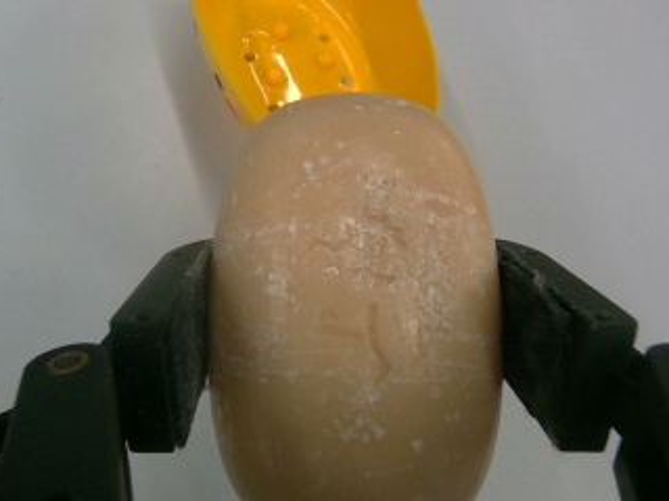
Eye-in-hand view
Operator: Depth estimate for the point at (228, 449), please. Answer in a sentence.
Robot: That's 7.8 cm.
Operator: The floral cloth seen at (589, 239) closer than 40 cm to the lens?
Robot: I don't see any floral cloth in this image.
Operator: does the camera sit more than 20 cm from the pale beige oval soap bar seen at (356, 303)
Robot: nope
Operator: Determine the additional camera distance of the point at (513, 149) over the point at (391, 309). Tell me briefly.
Robot: By about 13.6 cm.
Operator: Can you see the dish?
Robot: yep
